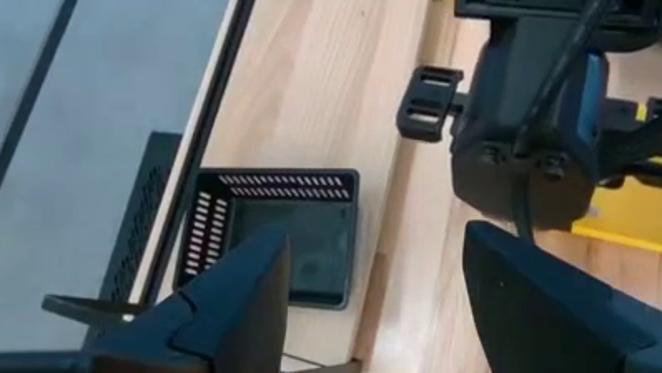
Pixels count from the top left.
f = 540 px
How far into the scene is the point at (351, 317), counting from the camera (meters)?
0.47 meters
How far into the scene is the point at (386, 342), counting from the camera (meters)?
0.49 meters
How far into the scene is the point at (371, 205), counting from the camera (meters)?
0.49 meters
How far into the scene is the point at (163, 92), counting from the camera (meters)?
1.76 meters
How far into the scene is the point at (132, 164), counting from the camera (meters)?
1.71 meters
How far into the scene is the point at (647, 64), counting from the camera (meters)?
0.49 meters
